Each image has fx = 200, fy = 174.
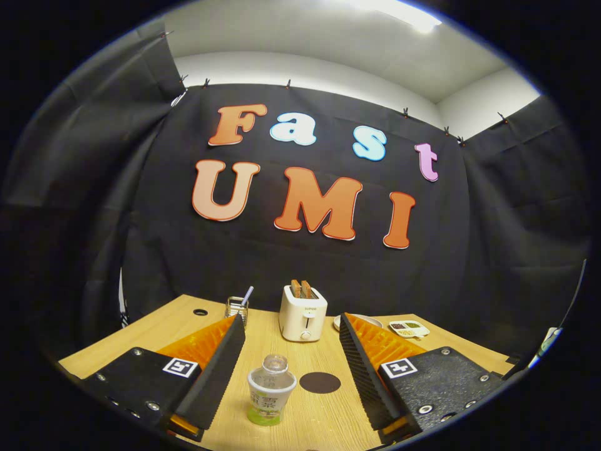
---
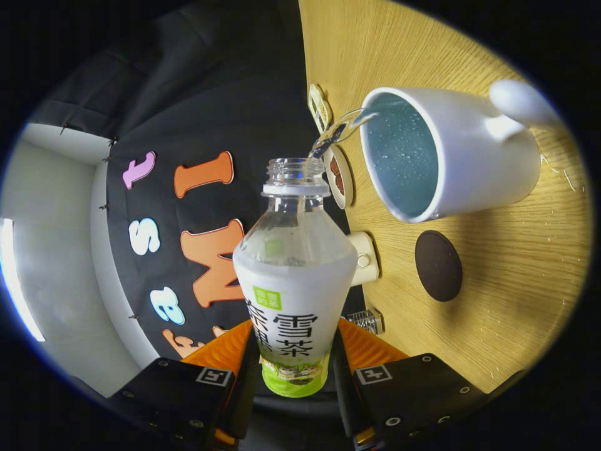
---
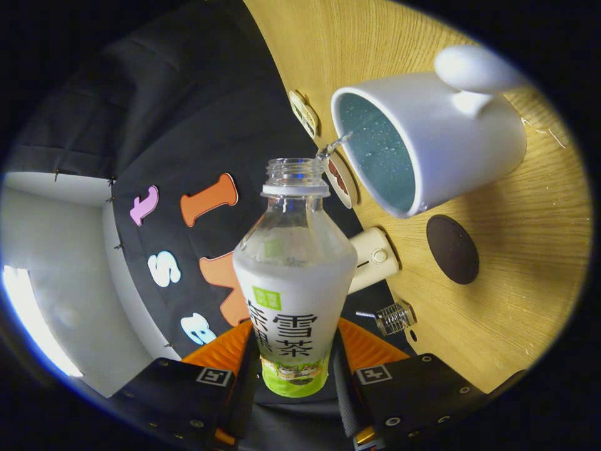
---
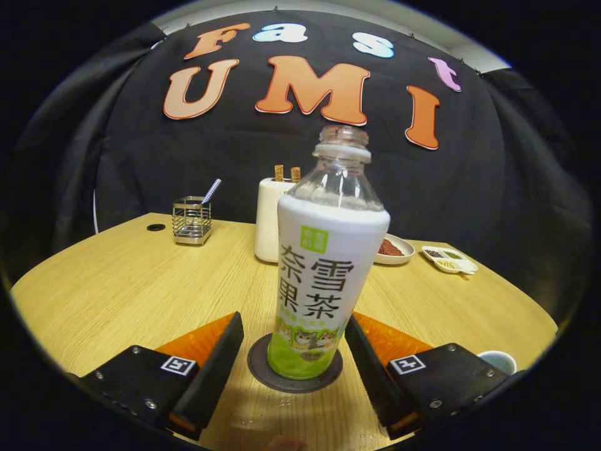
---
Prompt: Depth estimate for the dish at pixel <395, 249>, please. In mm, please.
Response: 440 millimetres

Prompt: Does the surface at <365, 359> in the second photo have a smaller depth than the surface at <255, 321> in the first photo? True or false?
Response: true

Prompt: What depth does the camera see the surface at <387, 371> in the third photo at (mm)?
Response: 59 millimetres

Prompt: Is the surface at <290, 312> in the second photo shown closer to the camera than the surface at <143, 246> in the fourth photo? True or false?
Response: true

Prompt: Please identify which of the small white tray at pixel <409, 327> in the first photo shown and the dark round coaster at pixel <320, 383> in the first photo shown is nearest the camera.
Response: the dark round coaster

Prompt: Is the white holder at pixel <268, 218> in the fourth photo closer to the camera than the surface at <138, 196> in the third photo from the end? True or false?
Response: true

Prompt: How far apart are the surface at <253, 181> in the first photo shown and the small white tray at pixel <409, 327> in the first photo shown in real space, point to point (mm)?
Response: 876 millimetres

